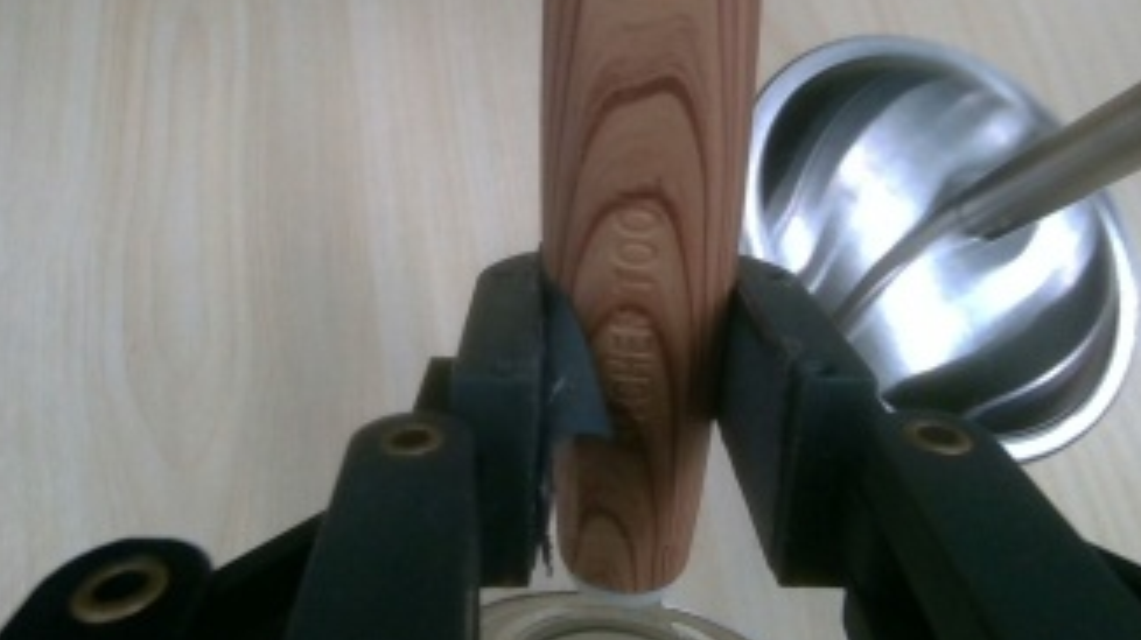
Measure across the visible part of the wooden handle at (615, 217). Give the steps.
Actual span ≈ 2.2 cm
Opposite edges: (542, 214), (738, 222)
Span in pixels = √((738 − 542)² + (222 − 214)²) = 196 px
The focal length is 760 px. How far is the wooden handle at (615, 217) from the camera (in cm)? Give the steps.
Depth = focal length × actual span / span in pixels = 760 × 2.2 / 196 = 8.5 cm
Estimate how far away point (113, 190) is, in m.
0.20
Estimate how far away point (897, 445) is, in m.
0.07
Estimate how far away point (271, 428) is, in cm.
19.0
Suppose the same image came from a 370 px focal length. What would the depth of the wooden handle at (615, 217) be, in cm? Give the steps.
Depth = focal length × actual span / span in pixels = 370 × 2.2 / 196 = 4.2 cm
